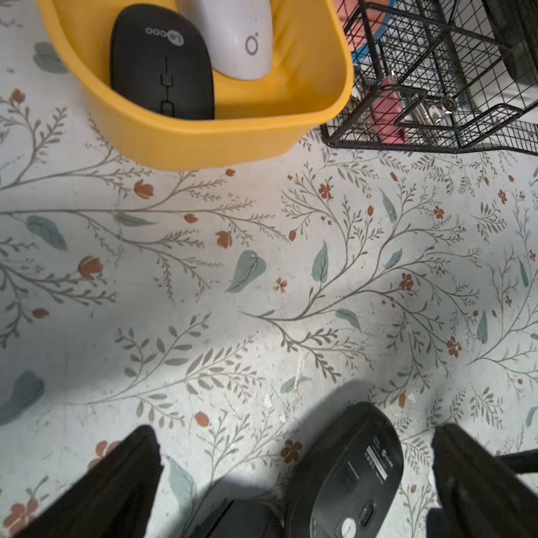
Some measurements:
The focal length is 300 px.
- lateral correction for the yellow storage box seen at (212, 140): Left.
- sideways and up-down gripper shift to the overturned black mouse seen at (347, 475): 3.2 centimetres to the right, 9.0 centimetres down.
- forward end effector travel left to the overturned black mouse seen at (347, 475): 4.2 centimetres.
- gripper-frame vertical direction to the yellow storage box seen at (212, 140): Up.
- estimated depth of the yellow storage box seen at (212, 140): 15.4 centimetres.
